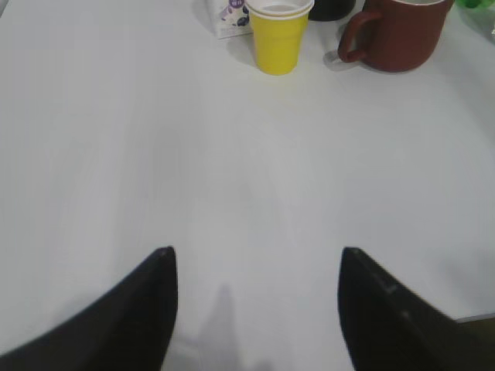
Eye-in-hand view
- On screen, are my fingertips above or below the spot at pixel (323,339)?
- In the 2D image, the fingertips are above the spot at pixel (323,339).
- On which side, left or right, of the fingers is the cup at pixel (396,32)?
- Right, I think.
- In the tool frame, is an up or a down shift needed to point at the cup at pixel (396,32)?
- You'd move up.
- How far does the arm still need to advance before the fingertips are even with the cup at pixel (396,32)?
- About 326 millimetres, forward only.
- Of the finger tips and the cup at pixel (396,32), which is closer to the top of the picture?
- The cup at pixel (396,32) is closer to the top edge than the finger tips.
